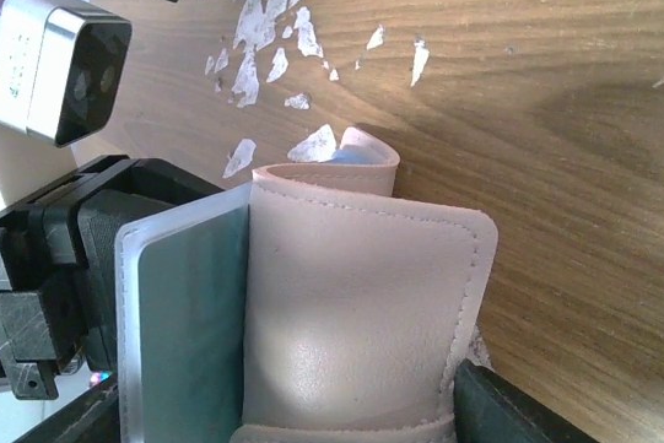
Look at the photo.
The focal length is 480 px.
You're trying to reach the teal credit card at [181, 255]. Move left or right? The side of the gripper that the teal credit card at [181, 255] is on is the left.
